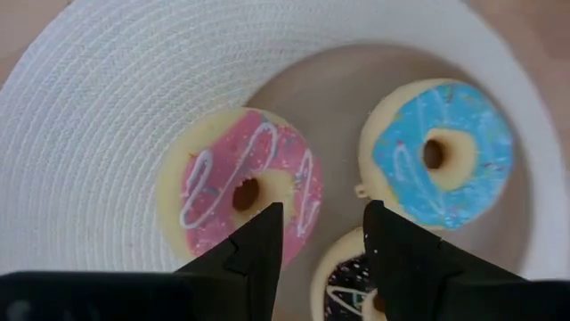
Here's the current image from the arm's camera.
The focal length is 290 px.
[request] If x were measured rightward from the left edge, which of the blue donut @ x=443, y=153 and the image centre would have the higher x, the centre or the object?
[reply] the object
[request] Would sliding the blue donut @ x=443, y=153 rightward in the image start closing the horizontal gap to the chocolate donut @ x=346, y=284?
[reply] no
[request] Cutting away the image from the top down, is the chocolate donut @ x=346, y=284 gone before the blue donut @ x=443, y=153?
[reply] no
